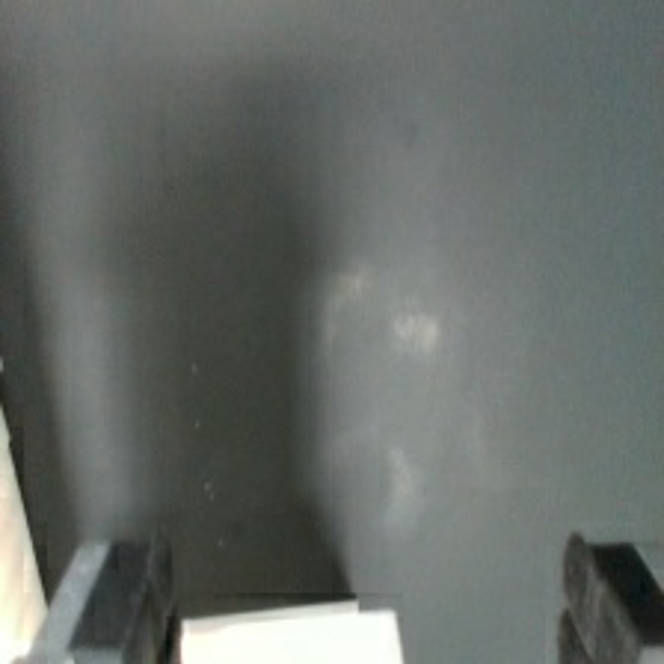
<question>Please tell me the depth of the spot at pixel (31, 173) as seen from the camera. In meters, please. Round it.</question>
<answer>Around 0.12 m.</answer>
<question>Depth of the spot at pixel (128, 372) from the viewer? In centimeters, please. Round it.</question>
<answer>Around 15 cm.</answer>
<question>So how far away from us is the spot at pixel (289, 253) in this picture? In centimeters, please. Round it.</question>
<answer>Around 14 cm.</answer>
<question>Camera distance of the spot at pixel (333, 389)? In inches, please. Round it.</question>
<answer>Around 6 in.</answer>
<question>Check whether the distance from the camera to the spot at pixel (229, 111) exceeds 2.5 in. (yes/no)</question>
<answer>Yes.</answer>
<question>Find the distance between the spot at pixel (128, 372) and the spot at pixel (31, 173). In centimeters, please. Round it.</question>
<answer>Around 4 cm.</answer>
